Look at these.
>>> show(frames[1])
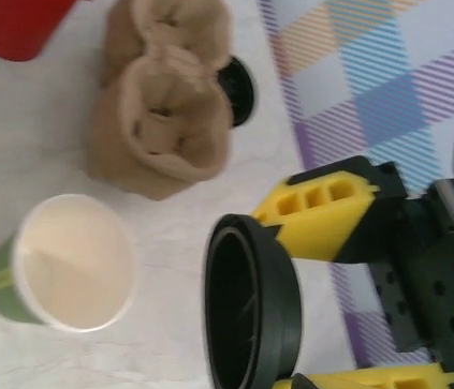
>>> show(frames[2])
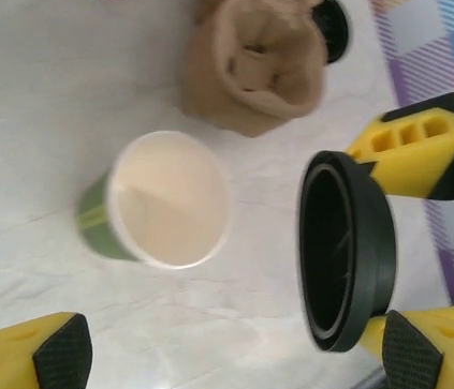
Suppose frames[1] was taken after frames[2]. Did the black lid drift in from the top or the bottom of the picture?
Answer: the top
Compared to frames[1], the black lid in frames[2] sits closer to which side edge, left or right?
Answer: right
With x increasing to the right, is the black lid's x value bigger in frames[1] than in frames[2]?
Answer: no
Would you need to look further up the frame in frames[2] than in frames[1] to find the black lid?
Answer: yes
